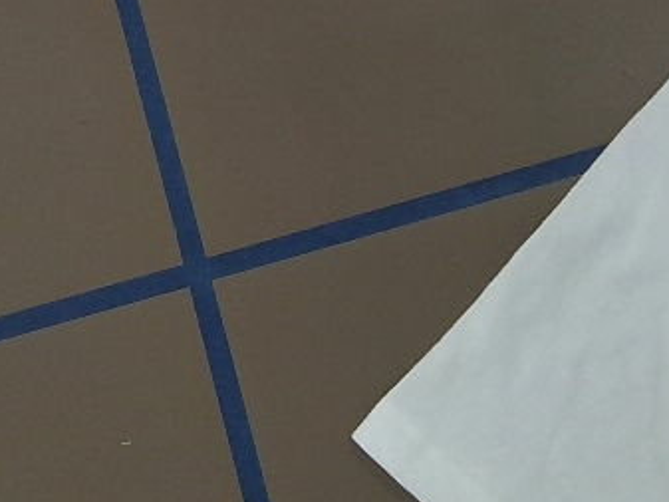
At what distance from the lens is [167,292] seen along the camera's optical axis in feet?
1.283

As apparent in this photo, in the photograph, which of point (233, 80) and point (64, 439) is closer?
point (64, 439)

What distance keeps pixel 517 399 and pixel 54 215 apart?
209mm

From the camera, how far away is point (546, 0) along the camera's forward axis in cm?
41.3

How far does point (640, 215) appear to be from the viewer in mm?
395

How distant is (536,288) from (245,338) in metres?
0.123

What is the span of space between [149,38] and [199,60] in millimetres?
25

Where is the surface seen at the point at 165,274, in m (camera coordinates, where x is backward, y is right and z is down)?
(-0.392, -0.072, 0.010)

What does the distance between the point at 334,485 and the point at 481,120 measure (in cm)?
16.6

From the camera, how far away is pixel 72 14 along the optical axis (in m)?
0.409

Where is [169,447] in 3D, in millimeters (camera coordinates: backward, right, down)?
(-380, -67, 80)

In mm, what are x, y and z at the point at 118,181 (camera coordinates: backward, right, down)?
(-398, -94, -30)

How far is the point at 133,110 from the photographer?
0.403 m

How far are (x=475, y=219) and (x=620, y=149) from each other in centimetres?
7.0

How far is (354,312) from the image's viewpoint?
39.0cm

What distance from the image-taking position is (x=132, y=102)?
1.323ft

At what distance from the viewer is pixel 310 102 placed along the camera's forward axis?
15.91 inches

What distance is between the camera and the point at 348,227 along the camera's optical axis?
396mm

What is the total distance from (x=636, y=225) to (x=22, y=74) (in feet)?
0.903
